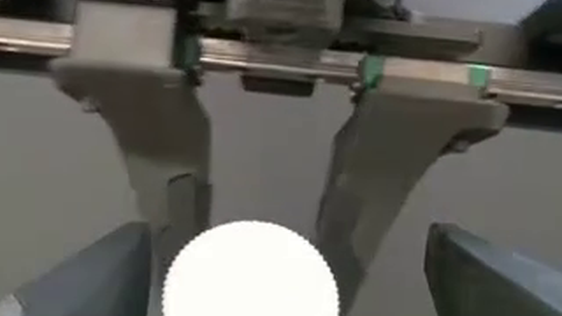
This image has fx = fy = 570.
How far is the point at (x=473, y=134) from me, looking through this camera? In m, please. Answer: Approximately 0.128 metres
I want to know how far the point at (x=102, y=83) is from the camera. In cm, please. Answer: Approximately 12.2 centimetres
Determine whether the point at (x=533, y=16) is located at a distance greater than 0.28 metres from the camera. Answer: No
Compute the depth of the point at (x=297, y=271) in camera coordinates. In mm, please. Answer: Approximately 94 millimetres
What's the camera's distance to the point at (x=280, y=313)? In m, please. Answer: Approximately 0.090 metres
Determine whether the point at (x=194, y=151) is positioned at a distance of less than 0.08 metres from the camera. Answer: No
